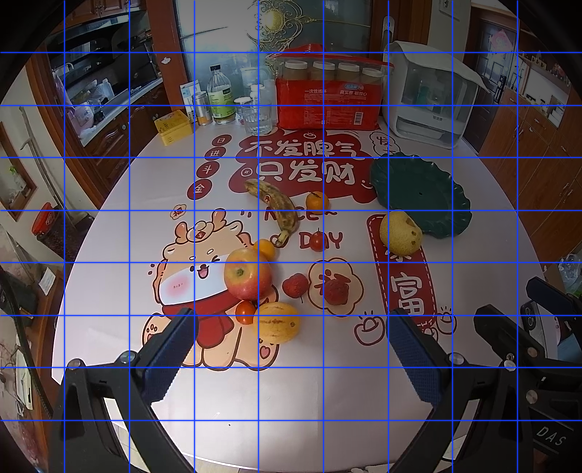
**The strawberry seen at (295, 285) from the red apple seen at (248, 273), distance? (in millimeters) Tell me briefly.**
They're about 61 mm apart.

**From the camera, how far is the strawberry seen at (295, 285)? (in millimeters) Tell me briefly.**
The depth is 280 mm.

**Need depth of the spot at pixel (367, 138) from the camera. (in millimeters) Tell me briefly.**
532 mm from the camera.

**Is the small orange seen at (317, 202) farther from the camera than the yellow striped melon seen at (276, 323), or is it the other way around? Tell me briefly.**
I think the small orange.

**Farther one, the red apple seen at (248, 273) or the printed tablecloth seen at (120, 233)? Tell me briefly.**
That's the printed tablecloth.

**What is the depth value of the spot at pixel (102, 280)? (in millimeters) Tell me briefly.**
315 mm from the camera.

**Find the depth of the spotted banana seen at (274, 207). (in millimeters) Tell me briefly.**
Maybe 358 mm.

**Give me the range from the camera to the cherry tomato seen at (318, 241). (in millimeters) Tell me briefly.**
326 mm from the camera.

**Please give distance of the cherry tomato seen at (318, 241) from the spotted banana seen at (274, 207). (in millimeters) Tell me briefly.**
Straight line: 91 mm.

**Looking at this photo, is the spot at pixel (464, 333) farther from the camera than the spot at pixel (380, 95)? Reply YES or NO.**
NO

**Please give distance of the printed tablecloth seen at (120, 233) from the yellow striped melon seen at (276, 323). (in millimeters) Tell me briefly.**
About 390 mm.

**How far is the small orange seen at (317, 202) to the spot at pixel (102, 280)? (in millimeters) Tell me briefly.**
About 429 mm.

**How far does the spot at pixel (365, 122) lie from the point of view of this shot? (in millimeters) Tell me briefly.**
About 531 mm from the camera.

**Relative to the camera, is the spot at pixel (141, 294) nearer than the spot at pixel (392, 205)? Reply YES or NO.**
YES

